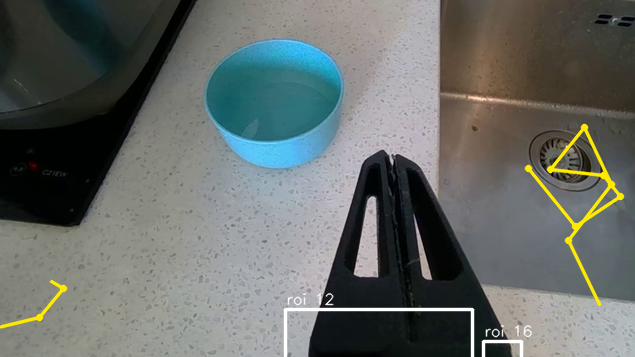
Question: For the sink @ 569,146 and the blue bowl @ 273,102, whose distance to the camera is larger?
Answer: The sink.

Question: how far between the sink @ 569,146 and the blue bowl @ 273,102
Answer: 39.6 cm.

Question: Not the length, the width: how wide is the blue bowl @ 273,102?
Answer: 11.1 cm.

